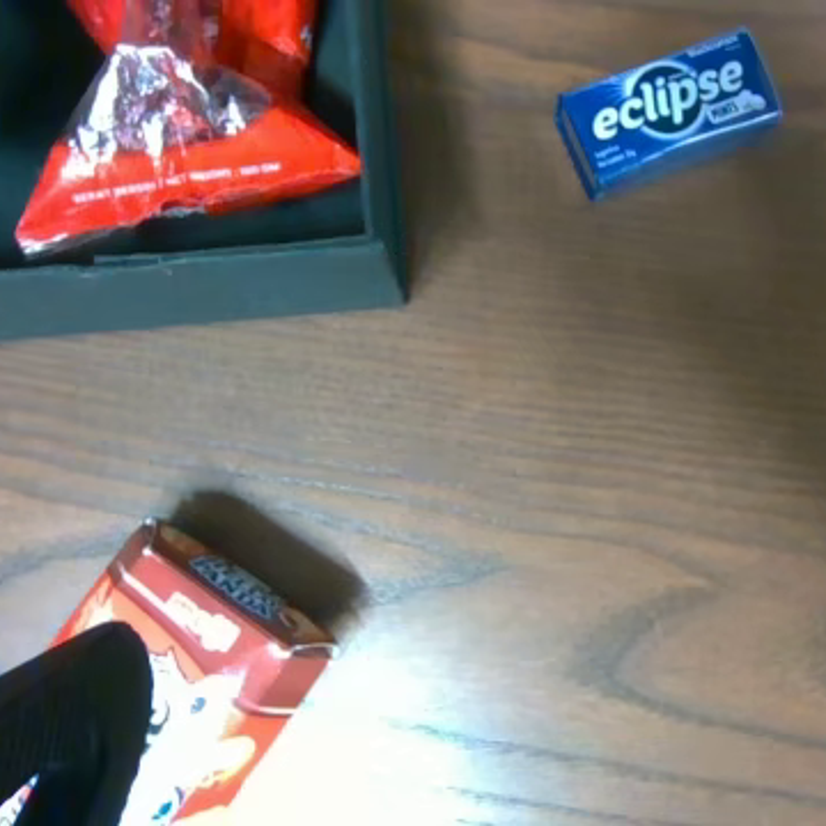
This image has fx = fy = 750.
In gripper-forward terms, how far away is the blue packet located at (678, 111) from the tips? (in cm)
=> 22 cm
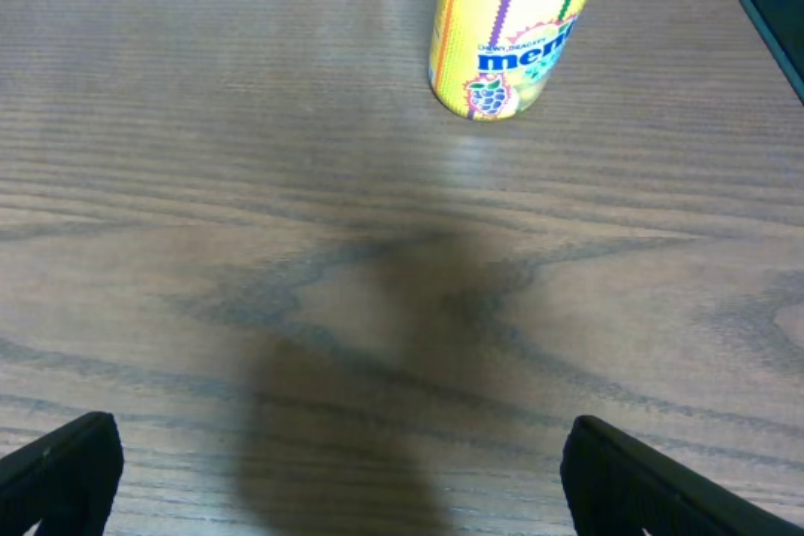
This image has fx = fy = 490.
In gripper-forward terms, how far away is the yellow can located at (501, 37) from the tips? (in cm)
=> 14 cm
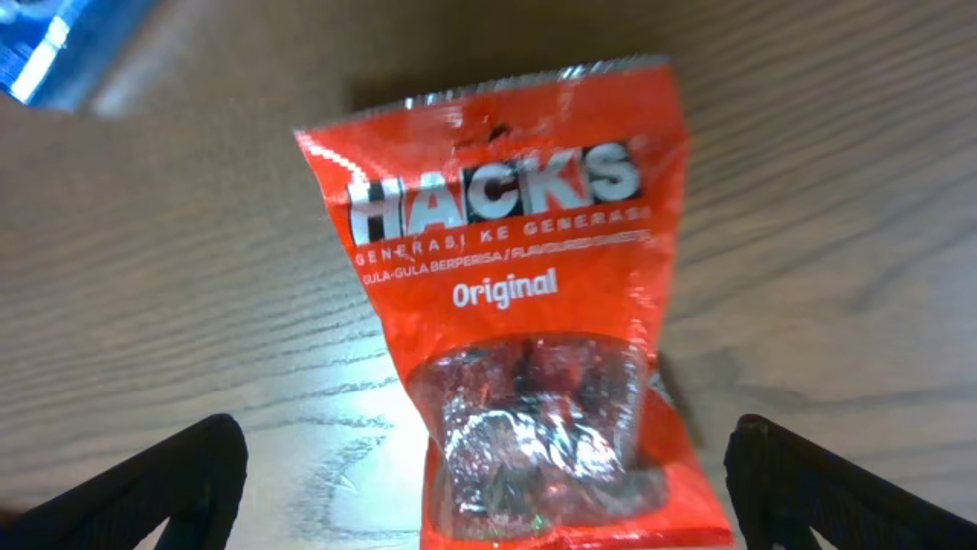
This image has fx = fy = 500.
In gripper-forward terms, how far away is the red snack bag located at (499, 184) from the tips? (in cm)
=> 7 cm
